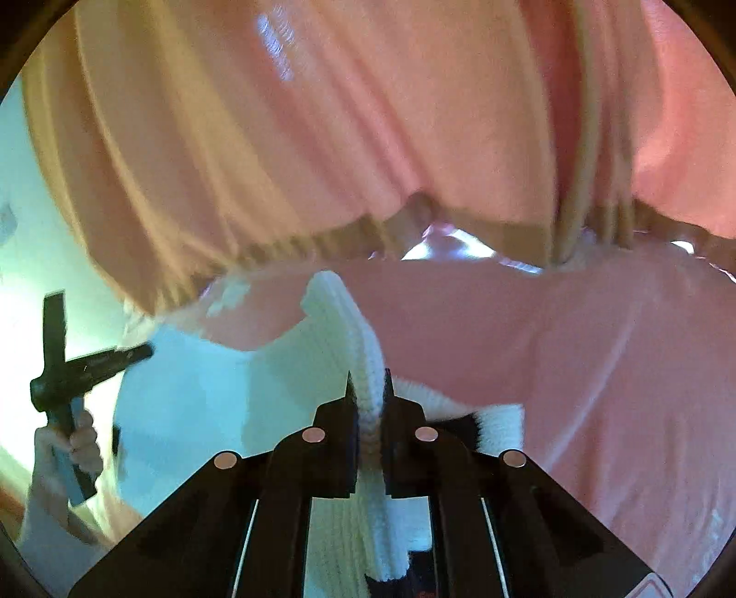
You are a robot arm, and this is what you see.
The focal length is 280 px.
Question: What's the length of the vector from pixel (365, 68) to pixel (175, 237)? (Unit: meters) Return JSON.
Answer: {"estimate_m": 0.451}

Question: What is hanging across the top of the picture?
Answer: It is a peach-orange curtain hanging in folds.

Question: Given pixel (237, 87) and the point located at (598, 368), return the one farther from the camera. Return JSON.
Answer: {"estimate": "pixel (237, 87)"}

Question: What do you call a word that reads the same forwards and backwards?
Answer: It is called a palindrome.

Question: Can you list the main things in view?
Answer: Curtain, pink surface, white knit fabric, black gripper, hand holding a dark device

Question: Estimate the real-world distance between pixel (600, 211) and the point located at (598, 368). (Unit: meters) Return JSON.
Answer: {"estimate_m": 0.216}

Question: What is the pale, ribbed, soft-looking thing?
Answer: A piece of white knit fabric

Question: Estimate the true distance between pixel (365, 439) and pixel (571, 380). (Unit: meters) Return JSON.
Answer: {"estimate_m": 0.232}

